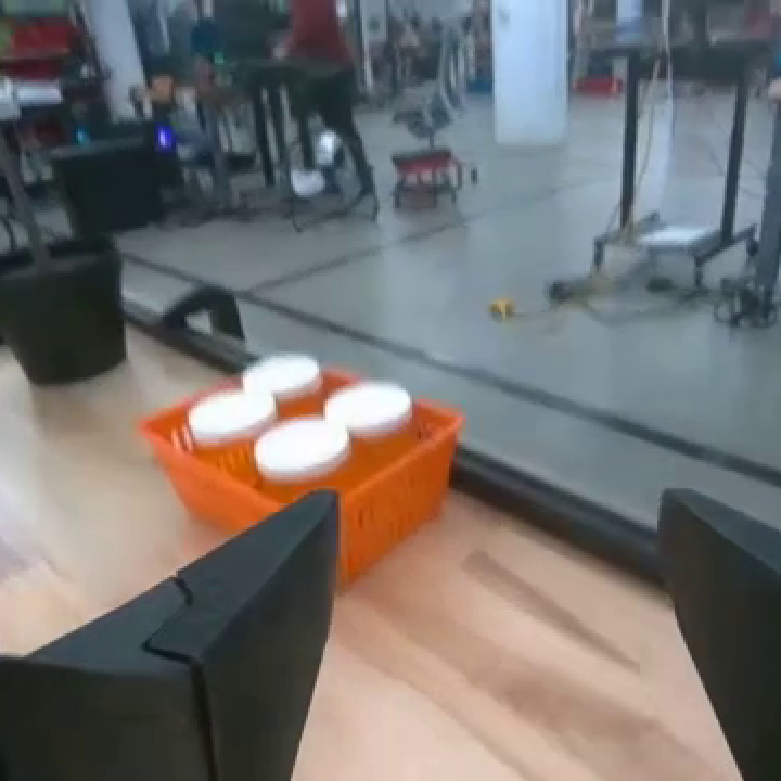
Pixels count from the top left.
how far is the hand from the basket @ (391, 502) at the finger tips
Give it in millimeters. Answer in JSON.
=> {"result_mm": 238}
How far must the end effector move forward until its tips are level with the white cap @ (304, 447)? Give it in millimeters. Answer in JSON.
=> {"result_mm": 209}
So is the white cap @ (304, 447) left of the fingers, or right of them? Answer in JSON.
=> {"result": "left"}
